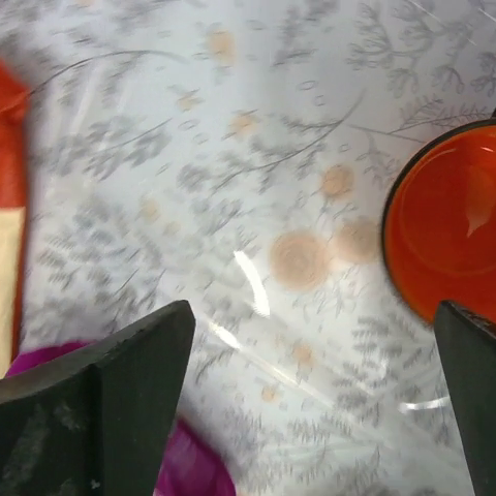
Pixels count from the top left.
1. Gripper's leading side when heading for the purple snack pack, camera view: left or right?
left
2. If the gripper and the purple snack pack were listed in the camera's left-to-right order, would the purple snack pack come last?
no
